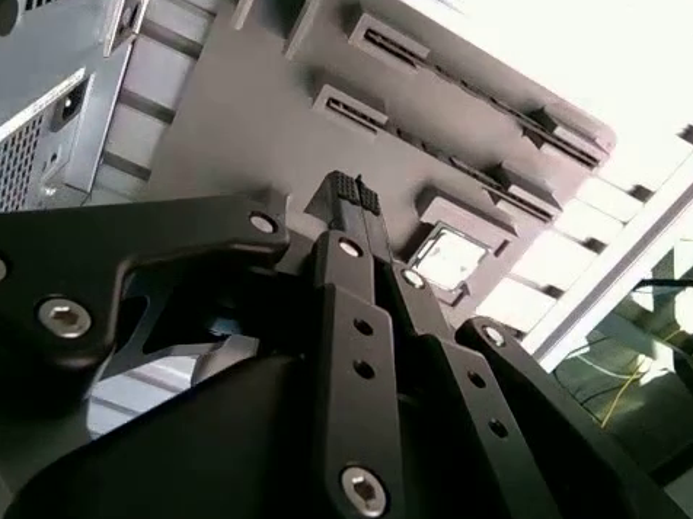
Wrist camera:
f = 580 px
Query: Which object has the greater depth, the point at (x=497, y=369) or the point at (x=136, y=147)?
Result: the point at (x=136, y=147)
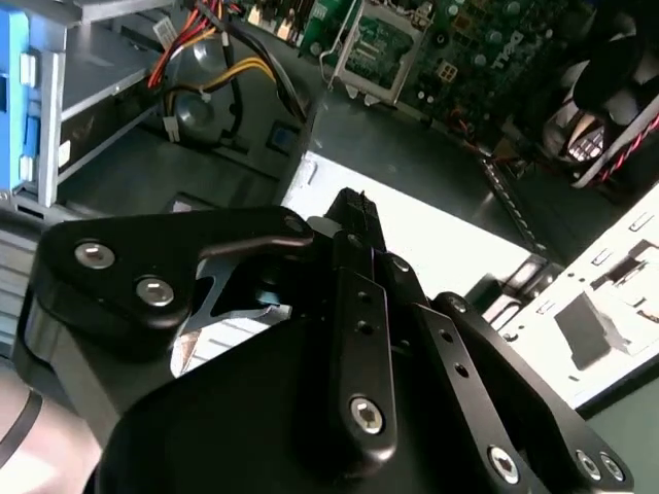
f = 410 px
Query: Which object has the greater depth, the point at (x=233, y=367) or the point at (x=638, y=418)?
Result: the point at (x=638, y=418)
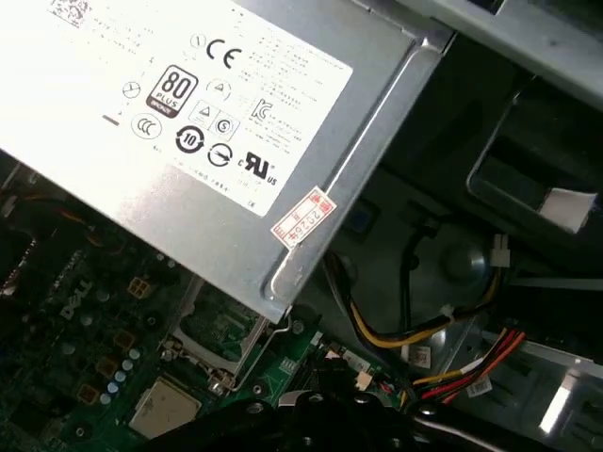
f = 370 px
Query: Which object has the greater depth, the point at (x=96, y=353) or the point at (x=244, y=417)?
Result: the point at (x=96, y=353)
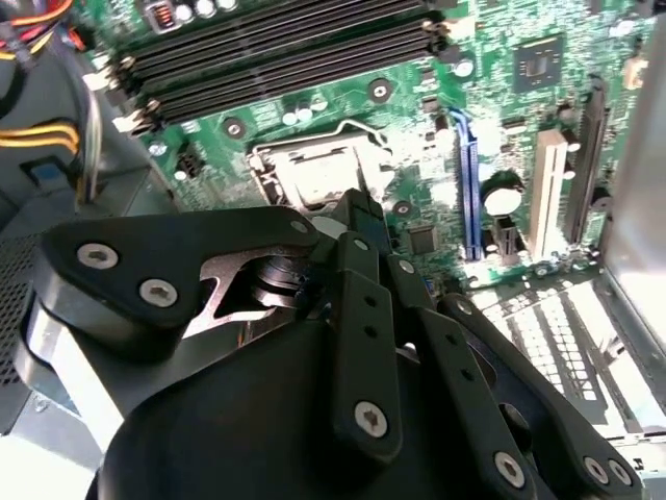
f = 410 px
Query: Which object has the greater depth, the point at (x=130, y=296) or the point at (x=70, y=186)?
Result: the point at (x=70, y=186)
